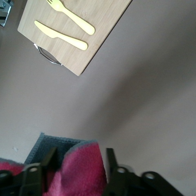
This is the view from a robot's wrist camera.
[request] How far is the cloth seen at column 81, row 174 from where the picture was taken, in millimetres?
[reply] The depth is 128 millimetres.
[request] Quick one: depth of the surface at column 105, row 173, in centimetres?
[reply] Around 13.6 centimetres.
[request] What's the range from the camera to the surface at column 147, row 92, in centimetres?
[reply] Depth: 48.4 centimetres.
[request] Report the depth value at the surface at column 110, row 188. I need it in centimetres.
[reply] 8.8 centimetres from the camera.
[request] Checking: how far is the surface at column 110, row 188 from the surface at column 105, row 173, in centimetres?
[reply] About 5.0 centimetres apart.
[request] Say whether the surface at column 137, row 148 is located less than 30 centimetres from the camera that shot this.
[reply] nope
